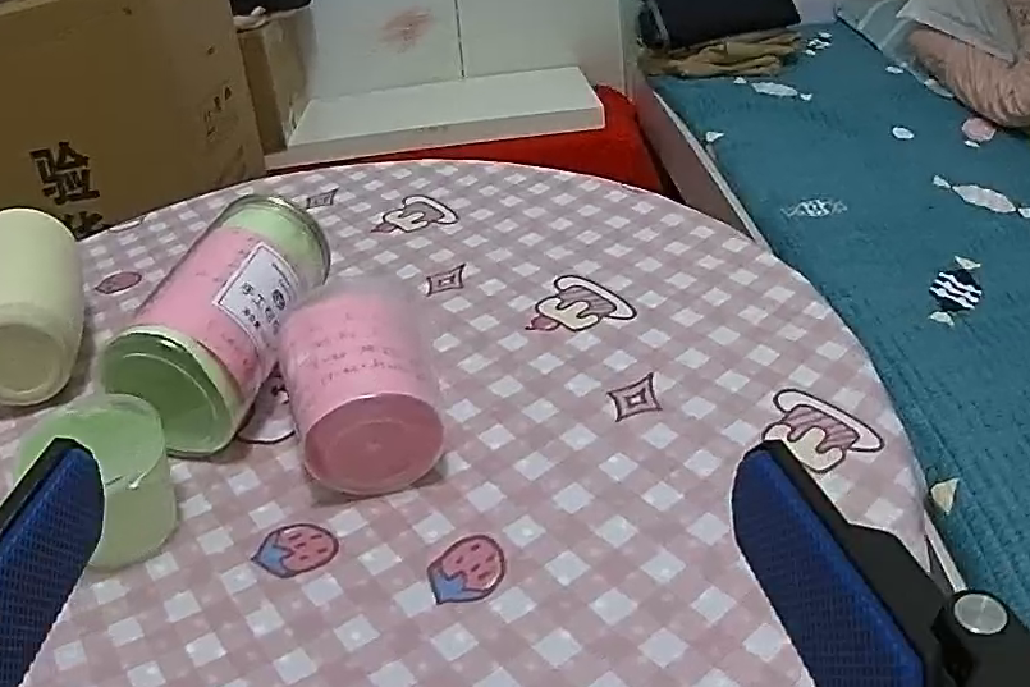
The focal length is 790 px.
> What's the depth of the green-lidded pink jar at column 195, row 351 in this frame?
A) 12 inches B) 21 inches
A)
> What width must the gripper clear to close on the pink cup?
A) 1 inch B) 4 inches C) 2 inches
C)
> how big is the pink cup lengthwise
A) 1 inch B) 2 inches C) 4 inches
C)
> Range to the pink cup?
A) 23 inches B) 12 inches
B)
